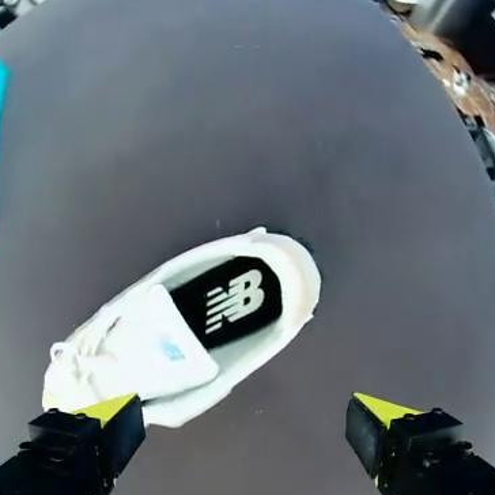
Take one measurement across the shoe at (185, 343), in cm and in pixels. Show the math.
Physical size ~ 9.3 cm
Edges: (142, 278), (222, 398)
Size in pixels = sqrt((222 - 142)**2 + (398 - 278)**2) = 144 px
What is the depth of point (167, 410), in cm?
16.9
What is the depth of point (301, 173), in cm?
26.1
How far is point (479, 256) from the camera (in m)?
0.255
